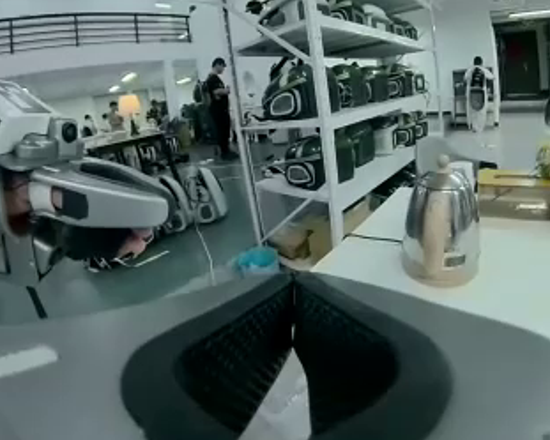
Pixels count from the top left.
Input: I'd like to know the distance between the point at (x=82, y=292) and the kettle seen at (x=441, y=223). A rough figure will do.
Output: 1.8 metres
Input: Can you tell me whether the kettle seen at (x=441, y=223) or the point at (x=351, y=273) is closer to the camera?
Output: The kettle seen at (x=441, y=223)
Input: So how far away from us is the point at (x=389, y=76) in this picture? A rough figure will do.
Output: 1.6 metres
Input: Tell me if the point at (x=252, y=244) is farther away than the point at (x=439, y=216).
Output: Yes
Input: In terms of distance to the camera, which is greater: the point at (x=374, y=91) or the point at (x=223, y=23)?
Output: The point at (x=374, y=91)
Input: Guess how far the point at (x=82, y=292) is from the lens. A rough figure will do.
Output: 1.5 metres
